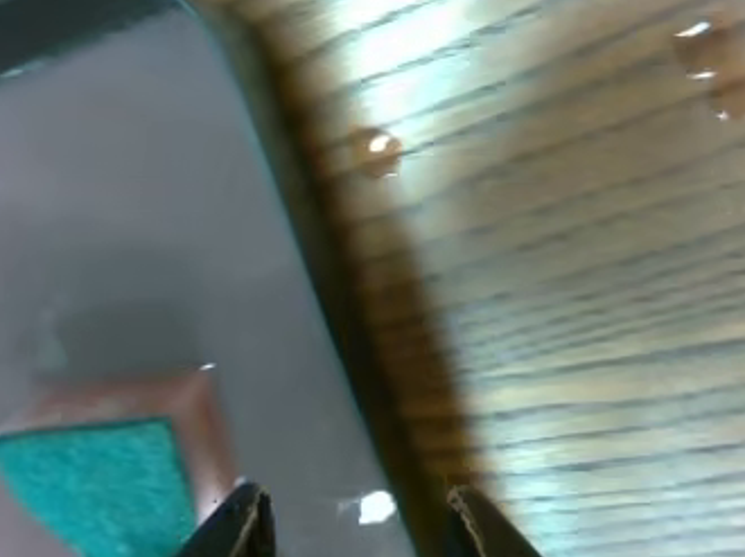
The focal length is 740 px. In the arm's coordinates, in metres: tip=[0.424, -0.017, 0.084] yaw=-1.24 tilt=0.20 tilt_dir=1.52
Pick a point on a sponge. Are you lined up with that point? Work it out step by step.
Sponge: at (102, 497)
Going straight down, the gripper lands at: (424, 275)
Offset right in the image ≈ -0.076 m
Offset up in the image ≈ -0.054 m
Image right, in the arm's axes = (cos(yaw), sin(yaw)) = (cos(-1.24), sin(-1.24)) = (0.325, -0.946)
Image up, in the arm's axes = (-sin(yaw), cos(yaw)) = (0.946, 0.325)
Move = offset right · image right + offset up · image up = -0.076 · (0.325, -0.946) + (-0.054) · (0.946, 0.325) = (-0.076, 0.054) m
Goal = tip + move = (0.424, -0.017) + (-0.076, 0.054) = (0.348, 0.037) m
Length of the move = √((-0.076)² + 0.054²) = 0.093 m
Lined up (within 0.02 m)? 0.093 ≥ 0.02, so no
